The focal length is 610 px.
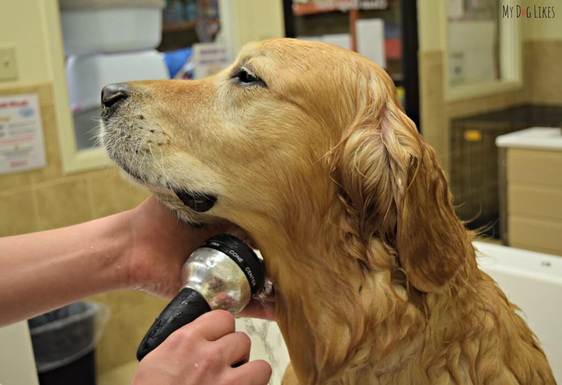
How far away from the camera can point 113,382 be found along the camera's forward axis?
2289 mm

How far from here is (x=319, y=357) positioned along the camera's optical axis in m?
0.94

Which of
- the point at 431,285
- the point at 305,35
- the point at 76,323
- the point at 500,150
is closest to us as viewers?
the point at 431,285

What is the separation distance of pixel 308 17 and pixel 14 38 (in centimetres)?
162

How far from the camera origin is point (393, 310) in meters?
0.85

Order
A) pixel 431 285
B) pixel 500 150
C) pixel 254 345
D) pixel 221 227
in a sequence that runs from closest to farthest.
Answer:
pixel 431 285
pixel 221 227
pixel 254 345
pixel 500 150

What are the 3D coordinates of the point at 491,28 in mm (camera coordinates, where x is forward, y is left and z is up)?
(3646, -1258, 981)

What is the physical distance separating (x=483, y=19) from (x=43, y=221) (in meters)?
2.79

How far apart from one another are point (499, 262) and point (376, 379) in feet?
2.49

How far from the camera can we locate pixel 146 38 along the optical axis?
8.64 feet

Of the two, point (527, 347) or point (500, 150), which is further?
point (500, 150)

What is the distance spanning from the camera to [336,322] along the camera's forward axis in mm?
906

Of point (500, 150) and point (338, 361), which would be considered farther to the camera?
point (500, 150)

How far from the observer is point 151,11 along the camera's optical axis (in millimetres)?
2607

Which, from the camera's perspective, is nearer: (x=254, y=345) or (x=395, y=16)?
(x=254, y=345)

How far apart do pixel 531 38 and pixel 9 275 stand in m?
2.52

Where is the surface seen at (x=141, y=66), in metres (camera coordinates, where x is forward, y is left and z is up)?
(2.62, 0.60, 0.54)

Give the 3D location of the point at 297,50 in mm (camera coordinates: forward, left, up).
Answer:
(917, -25, 213)

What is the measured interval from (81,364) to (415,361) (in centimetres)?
164

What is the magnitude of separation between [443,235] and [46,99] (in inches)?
72.9

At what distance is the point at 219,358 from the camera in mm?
790

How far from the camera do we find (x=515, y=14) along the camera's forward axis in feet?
8.54

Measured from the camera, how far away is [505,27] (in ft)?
11.3
